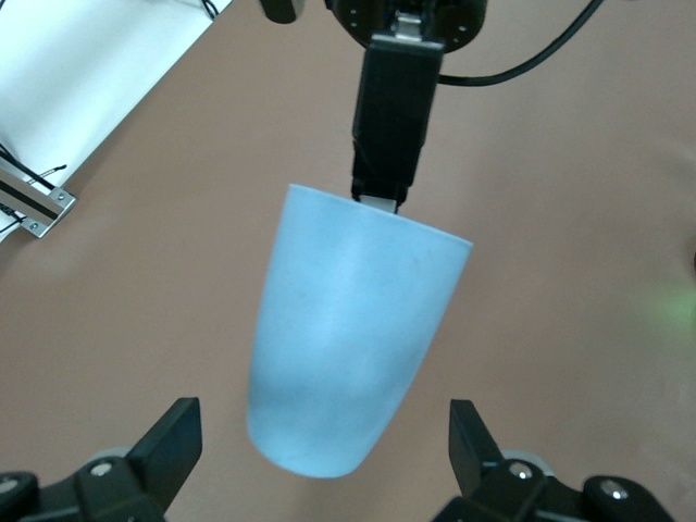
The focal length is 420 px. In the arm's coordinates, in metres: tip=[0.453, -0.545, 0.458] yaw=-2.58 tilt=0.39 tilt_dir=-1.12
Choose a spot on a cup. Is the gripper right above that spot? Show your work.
Cup: pixel (361, 277)
Where the gripper would land: (325, 424)
Offset right in the image: about 0.014 m
Offset up in the image: about 0.051 m
Image right, in the arm's axes = (cos(yaw), sin(yaw)) = (cos(-2.58), sin(-2.58)) = (-0.846, -0.533)
Image up, in the arm's axes = (-sin(yaw), cos(yaw)) = (0.533, -0.846)
Move = offset right * image right + offset up * image up = 0.014 * (-0.846, -0.533) + 0.051 * (0.533, -0.846) = (0.015, -0.051) m
Goal = tip + move = (0.453, -0.545) + (0.015, -0.051) = (0.468, -0.596) m
Distance to move = sqrt(0.015^2 + (-0.051)^2) = 0.053 m
Lined up (within 0.02 m)? 0.053 >= 0.02, so no
